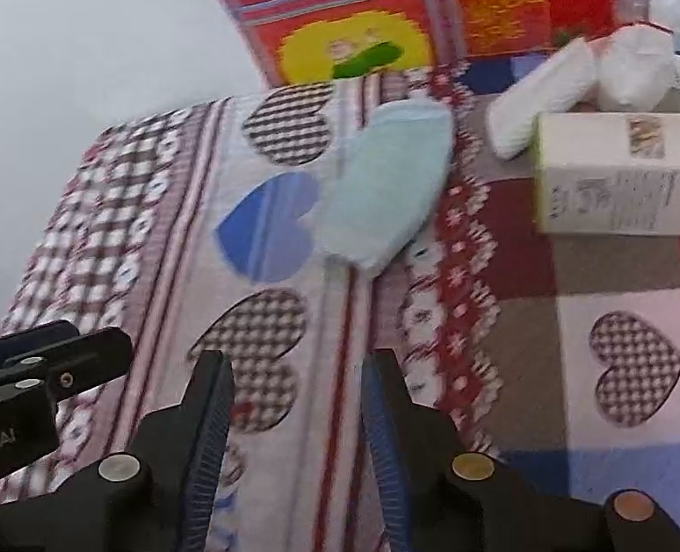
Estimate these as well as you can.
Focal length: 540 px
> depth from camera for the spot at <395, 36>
about 35.6 cm
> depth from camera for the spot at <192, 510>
about 7.8 cm
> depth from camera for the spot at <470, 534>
about 7.2 cm
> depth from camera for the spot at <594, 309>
about 24.3 cm
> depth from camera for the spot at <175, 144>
about 40.2 cm
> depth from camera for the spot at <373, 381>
about 11.1 cm
